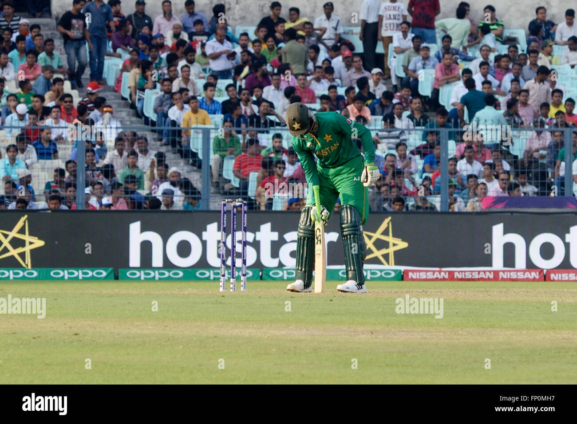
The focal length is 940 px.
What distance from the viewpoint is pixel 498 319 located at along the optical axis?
990 centimetres

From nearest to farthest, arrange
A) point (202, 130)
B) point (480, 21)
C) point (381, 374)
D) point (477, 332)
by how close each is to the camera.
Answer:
1. point (381, 374)
2. point (477, 332)
3. point (202, 130)
4. point (480, 21)

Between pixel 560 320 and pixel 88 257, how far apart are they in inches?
435

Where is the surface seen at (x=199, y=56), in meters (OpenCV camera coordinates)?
(-2.43, -4.23, 25.56)

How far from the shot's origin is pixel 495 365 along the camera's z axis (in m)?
6.78

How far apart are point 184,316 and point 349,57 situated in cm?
1626

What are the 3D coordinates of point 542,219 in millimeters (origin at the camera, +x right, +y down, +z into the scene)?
(4977, 152, 18484)

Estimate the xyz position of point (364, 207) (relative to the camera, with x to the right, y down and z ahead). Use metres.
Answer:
(1.00, -0.06, 12.51)

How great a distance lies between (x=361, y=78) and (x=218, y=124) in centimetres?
416

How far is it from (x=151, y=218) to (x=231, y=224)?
5.13 metres

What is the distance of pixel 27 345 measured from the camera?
790 cm

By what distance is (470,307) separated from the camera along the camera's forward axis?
1133cm

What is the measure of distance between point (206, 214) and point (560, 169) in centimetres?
702

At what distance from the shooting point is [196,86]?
23969 millimetres

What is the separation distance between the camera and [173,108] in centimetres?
2264

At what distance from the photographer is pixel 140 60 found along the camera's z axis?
24.2 m

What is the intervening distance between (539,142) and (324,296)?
26.7 feet

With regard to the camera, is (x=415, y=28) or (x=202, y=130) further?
(x=415, y=28)

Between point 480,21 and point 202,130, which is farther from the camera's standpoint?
point 480,21

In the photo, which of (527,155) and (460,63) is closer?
(527,155)

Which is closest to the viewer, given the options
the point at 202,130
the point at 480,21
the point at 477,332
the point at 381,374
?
the point at 381,374

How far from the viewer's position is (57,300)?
1231 centimetres

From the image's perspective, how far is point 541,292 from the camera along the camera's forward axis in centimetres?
1430
